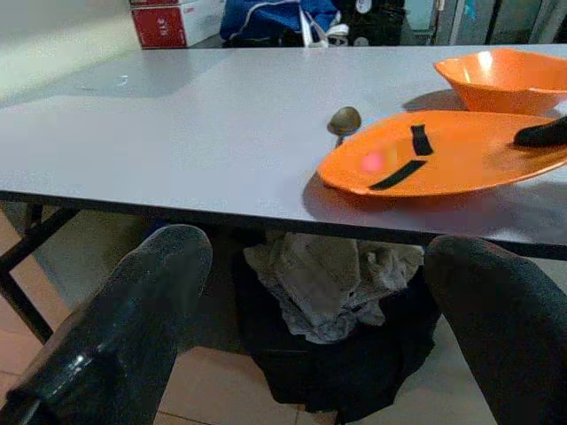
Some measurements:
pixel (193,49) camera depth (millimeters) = 923
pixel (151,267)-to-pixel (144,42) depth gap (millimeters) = 960
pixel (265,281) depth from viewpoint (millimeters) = 831
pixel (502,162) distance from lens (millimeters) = 323
